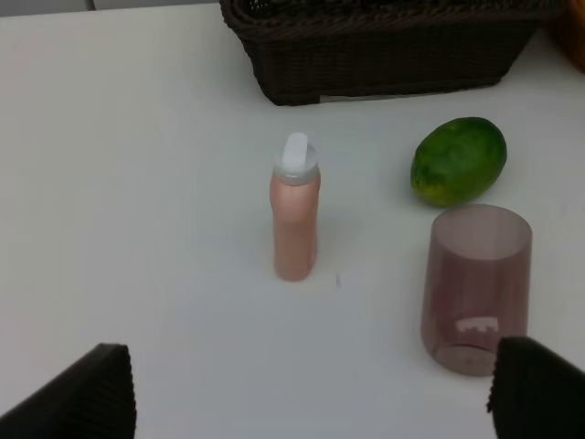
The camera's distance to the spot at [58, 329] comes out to 0.393 metres.
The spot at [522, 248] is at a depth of 0.353 metres.
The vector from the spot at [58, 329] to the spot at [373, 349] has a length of 0.219 metres.
